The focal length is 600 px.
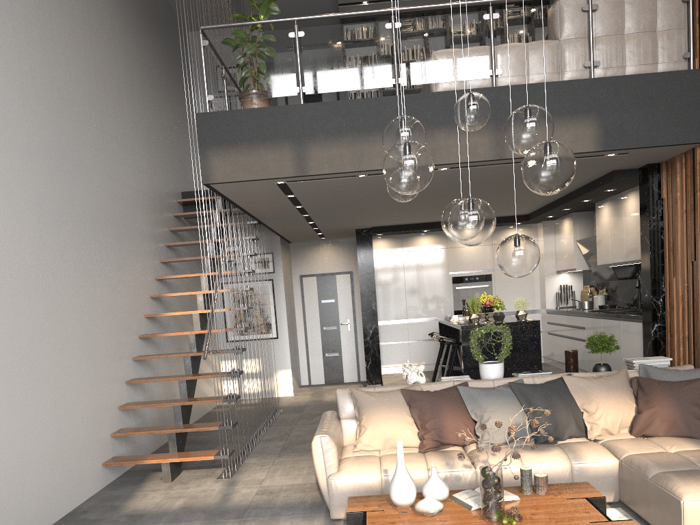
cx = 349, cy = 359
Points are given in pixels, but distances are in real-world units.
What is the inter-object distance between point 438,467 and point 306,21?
8.21 m

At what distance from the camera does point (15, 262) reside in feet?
14.4

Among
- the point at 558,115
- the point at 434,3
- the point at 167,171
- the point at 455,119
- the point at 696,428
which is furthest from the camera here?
the point at 434,3

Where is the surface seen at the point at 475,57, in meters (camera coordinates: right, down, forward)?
(1.07, -2.59, 5.12)

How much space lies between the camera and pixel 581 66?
5.10 m

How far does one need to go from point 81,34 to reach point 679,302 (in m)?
6.24

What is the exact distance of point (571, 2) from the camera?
16.7ft

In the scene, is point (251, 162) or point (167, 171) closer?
point (251, 162)

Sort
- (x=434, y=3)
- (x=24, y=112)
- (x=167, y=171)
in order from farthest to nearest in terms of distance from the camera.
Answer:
(x=434, y=3) → (x=167, y=171) → (x=24, y=112)

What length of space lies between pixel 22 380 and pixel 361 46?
3.86 metres

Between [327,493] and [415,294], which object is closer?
[327,493]

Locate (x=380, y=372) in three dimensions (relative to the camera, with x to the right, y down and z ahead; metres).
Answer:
(0.50, 0.20, 9.78)

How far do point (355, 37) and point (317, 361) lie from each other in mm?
6695

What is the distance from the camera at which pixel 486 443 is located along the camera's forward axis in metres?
4.46

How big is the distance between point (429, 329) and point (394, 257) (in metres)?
1.33

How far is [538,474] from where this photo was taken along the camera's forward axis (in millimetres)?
3471

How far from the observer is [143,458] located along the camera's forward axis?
5592 millimetres

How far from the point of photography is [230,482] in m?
5.36

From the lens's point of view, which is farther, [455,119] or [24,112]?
[24,112]

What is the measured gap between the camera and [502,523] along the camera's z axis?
306 cm

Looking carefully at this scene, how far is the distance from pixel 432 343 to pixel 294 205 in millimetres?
4100

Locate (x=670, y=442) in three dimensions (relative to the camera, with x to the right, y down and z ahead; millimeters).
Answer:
(2241, 578, 4179)

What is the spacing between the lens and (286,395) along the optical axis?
10082 millimetres
